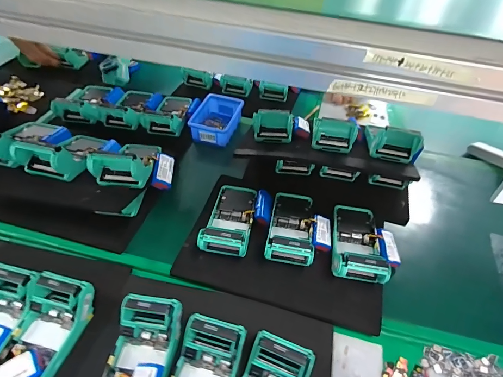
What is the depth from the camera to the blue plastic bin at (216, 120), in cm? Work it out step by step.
Edge pixels: (220, 94), (208, 144)
Real size across the view ≈ 12.8 cm
Size in pixels = √((220 - 208)² + (144 - 94)²) = 51 px
Focal length ≈ 310 px
Distance = focal length × real size / size in pixels = 310 × 12.8 / 51 = 77.8 cm
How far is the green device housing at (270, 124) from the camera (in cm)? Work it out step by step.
Edge pixels: (252, 125), (293, 125)
Real size across the view ≈ 8.3 cm
Size in pixels = 293 - 252 = 41 px
Distance = focal length × real size / size in pixels = 310 × 8.3 / 41 = 62.8 cm
